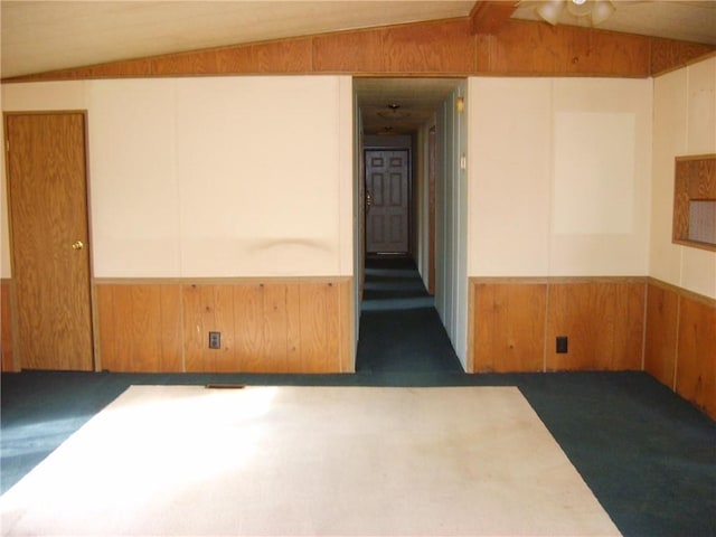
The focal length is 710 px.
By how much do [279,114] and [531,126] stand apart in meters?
1.80

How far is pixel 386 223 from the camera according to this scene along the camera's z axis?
39.9 feet

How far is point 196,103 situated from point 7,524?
3096 mm

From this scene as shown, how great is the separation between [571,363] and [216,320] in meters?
2.62

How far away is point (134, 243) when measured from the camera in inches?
205

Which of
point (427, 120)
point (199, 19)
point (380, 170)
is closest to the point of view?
point (199, 19)

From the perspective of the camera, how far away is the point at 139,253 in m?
5.21

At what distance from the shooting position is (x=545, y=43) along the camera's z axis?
16.4 ft

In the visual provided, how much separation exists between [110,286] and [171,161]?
1031 millimetres

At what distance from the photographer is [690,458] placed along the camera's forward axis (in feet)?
12.0

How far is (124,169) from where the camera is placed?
16.9ft

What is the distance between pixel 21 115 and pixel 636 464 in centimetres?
462

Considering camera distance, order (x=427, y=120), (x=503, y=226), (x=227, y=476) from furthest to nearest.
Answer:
1. (x=427, y=120)
2. (x=503, y=226)
3. (x=227, y=476)

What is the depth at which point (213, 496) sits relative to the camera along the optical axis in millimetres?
3191

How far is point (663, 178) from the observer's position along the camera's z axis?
494 cm

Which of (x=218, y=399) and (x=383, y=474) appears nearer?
(x=383, y=474)

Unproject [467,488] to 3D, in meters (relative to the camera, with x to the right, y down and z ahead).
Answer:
(0.50, 1.00, 3.26)

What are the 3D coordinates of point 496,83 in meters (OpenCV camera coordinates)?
(0.98, -1.31, 5.05)

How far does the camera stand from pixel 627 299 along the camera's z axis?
520 centimetres

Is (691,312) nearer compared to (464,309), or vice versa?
(691,312)

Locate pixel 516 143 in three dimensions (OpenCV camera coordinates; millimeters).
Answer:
(1127, -888, 5090)

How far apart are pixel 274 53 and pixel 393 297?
394 cm

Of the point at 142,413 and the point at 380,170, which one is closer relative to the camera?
the point at 142,413
